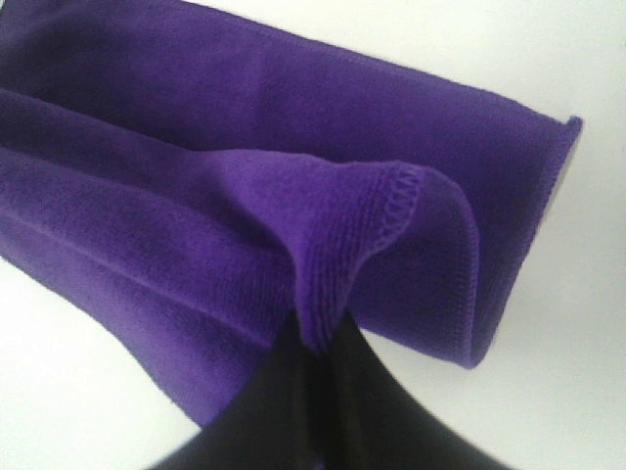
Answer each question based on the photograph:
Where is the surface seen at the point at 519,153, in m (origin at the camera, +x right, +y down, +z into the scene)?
(0.083, -0.026, 0.198)

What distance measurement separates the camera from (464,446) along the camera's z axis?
66mm

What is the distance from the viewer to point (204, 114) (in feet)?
0.77

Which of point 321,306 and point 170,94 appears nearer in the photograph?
point 321,306

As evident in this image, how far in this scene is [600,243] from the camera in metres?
0.19

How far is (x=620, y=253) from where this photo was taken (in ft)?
0.61

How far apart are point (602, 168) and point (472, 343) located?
8.4 cm

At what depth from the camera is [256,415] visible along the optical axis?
0.242ft

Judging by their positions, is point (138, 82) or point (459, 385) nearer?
point (459, 385)

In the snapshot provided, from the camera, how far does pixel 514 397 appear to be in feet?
0.65

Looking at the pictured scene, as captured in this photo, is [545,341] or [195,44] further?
[195,44]

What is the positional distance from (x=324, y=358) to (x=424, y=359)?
0.12 m

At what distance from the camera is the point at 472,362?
0.666ft

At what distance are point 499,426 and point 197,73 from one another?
207 millimetres

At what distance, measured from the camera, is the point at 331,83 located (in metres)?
0.22

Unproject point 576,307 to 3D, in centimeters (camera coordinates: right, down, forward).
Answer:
(10.2, 3.5, 19.1)

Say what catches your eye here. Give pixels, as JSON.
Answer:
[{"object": "stitched hem", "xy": [391, 206]}]

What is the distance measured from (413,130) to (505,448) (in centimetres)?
13.6
